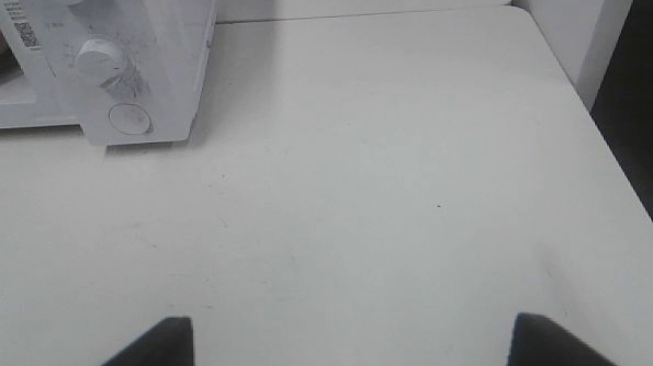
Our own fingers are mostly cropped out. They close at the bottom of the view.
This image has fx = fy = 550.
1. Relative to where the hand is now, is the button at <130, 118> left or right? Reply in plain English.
Aligning the TCP with the button at <130, 118> requires a shift to the left.
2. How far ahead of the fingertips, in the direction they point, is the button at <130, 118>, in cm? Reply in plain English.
The forward distance from the fingertips along the gripper's axis to the button at <130, 118> is 39.9 centimetres.
